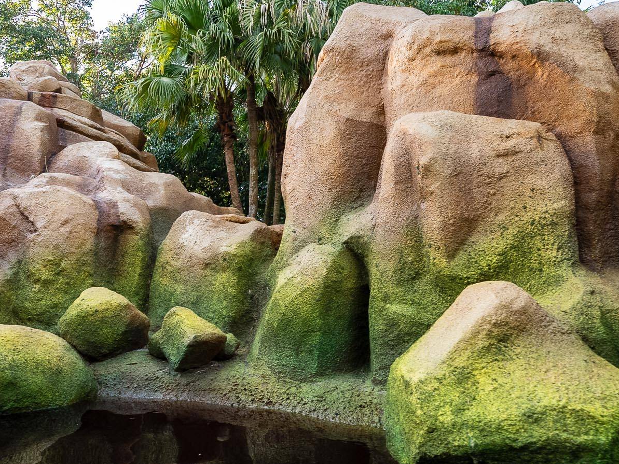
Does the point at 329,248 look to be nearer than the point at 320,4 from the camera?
Yes

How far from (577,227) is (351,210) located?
217cm

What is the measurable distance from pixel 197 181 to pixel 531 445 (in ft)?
56.2

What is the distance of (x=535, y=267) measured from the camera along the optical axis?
454 cm

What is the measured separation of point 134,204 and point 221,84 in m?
5.17

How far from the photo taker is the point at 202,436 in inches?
177

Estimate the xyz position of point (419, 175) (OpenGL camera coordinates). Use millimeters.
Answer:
(942, 500, -4853)

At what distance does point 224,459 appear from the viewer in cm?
403

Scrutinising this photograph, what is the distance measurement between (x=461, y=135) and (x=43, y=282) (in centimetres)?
484

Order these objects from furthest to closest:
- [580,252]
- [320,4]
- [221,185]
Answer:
[221,185] → [320,4] → [580,252]

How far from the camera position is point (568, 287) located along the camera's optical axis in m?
4.34

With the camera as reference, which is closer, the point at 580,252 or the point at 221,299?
the point at 580,252

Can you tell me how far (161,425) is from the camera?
4764mm

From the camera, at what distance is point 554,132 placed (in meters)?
5.09

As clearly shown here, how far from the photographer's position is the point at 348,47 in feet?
20.9

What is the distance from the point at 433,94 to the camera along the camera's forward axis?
564cm

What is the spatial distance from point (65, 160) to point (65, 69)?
15.0 metres

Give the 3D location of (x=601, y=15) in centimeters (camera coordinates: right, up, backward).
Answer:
(286, 214, -552)

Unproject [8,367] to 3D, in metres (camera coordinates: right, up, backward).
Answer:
(-2.62, -1.16, -4.79)

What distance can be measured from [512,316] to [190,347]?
10.3 ft

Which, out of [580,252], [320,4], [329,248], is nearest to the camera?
[580,252]

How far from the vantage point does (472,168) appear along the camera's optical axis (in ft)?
15.5

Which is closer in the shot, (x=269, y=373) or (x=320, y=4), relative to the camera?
(x=269, y=373)
